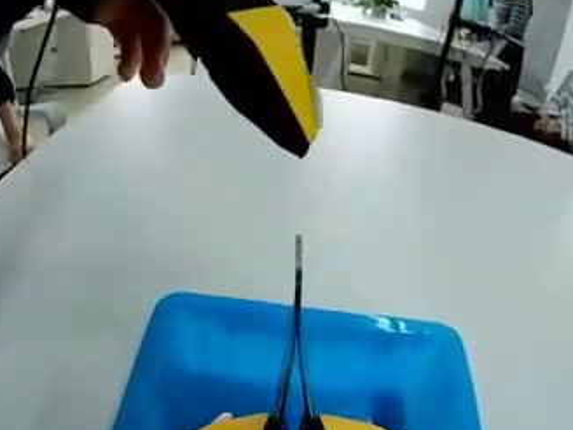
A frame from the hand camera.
The range from the camera to pixel <413, 256> is 0.253 metres.
By my estimate, pixel <84, 165> is 0.311 metres from the camera.
Measured point to point, the container at <400, 383> and pixel <470, 60> are 2.020 metres apart.
